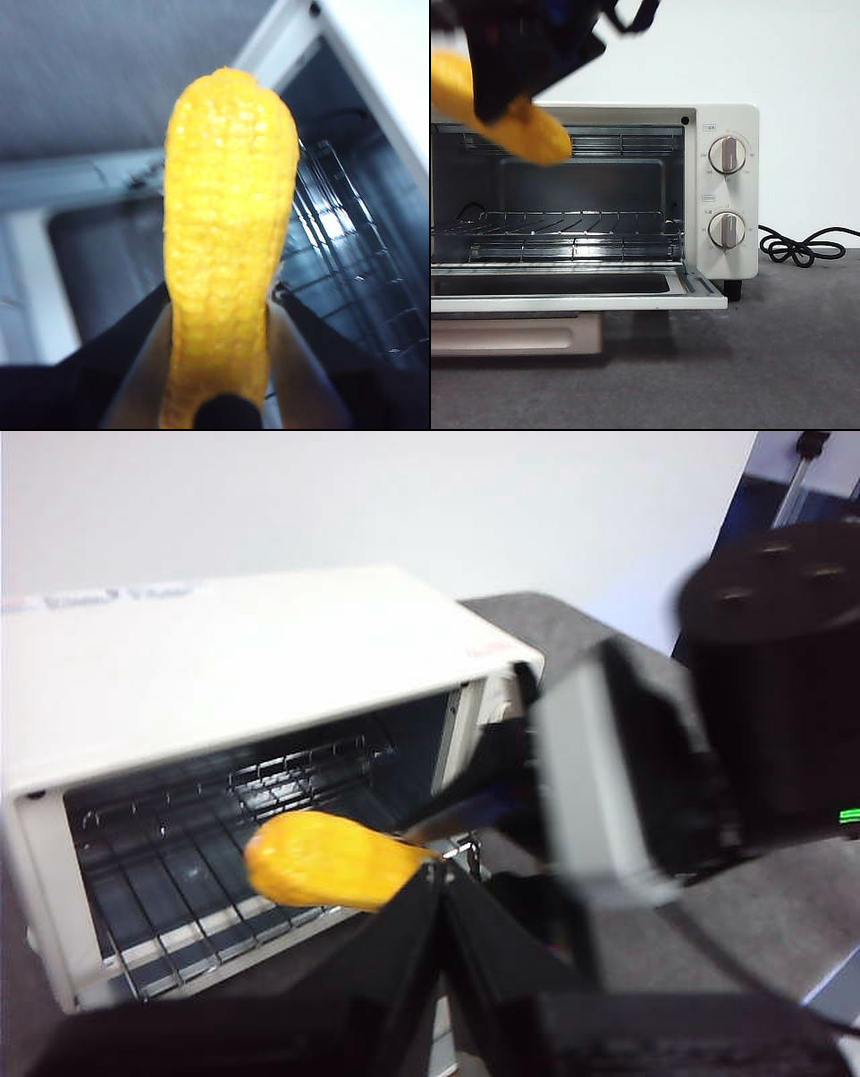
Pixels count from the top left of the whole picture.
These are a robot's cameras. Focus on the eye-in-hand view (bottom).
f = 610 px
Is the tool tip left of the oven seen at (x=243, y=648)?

no

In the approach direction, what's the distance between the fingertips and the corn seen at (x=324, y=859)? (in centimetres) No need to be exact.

Looking down the gripper's axis, the fingertips are behind the corn seen at (x=324, y=859) by 7 centimetres.

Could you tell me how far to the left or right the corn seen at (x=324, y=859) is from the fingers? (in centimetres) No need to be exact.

Seen from the wrist camera, the corn seen at (x=324, y=859) is offset from the fingertips by 4 centimetres left.

